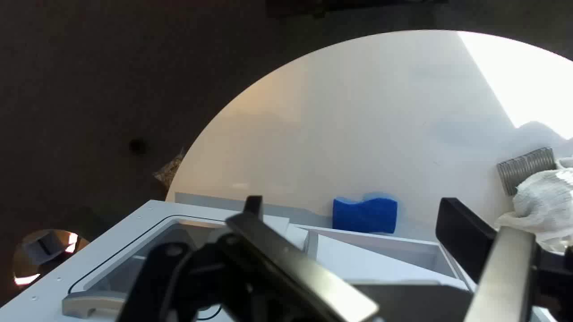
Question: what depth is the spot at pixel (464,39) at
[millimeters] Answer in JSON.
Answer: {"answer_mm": 496}

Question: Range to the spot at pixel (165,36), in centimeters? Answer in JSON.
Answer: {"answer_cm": 130.0}

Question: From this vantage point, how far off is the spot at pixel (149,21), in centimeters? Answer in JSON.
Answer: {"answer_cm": 129.2}

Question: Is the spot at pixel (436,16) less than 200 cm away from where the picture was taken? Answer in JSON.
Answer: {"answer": true}

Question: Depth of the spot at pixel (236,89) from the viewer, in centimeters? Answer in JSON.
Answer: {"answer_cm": 131.5}

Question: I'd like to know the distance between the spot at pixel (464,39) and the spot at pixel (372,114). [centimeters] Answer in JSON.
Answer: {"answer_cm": 17.3}

